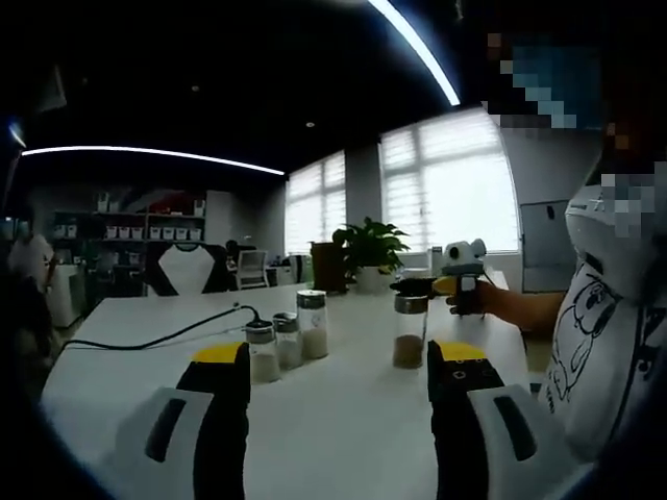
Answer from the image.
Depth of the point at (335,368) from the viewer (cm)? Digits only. 32.9
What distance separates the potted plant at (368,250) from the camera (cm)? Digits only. 106.4
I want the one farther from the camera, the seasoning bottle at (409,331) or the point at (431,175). point at (431,175)
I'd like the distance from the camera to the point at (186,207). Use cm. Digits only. 406.7
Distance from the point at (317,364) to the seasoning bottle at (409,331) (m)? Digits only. 0.166
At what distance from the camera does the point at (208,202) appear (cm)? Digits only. 447.4
